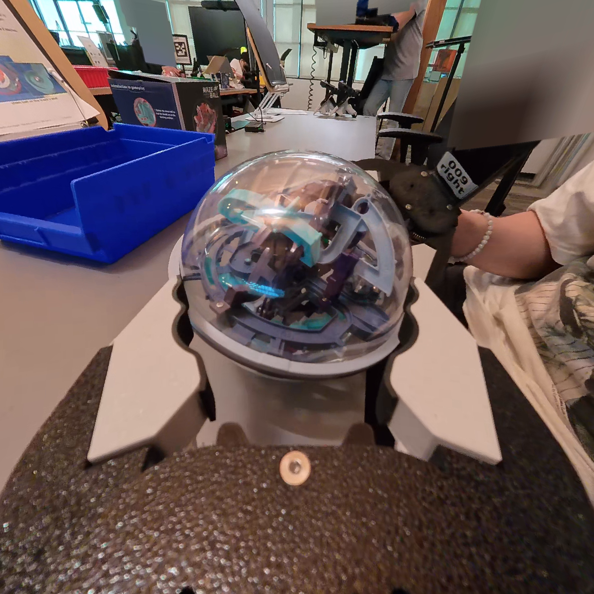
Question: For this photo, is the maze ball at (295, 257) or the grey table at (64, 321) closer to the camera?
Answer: maze ball

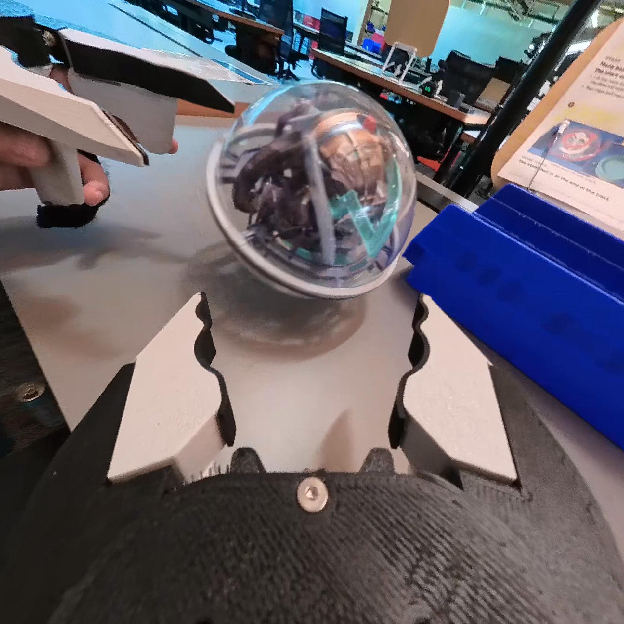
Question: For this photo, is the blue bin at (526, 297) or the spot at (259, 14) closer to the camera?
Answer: blue bin at (526, 297)

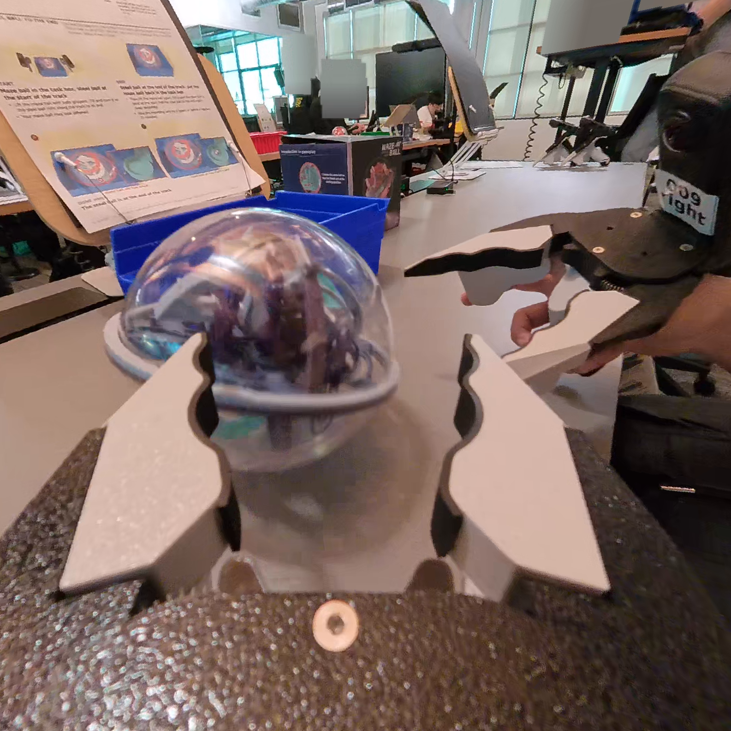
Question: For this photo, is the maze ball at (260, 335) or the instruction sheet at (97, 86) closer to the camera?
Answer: maze ball

